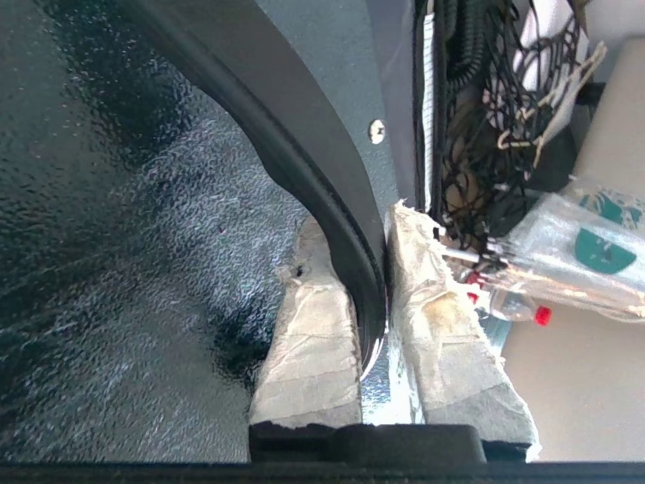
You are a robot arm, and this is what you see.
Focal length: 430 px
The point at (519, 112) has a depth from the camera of 71.6 centimeters.
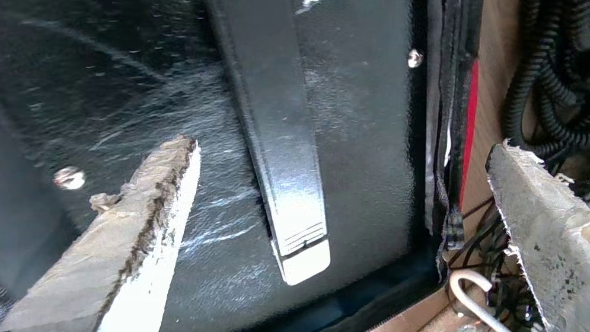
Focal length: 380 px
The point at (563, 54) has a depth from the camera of 38.1 centimeters.
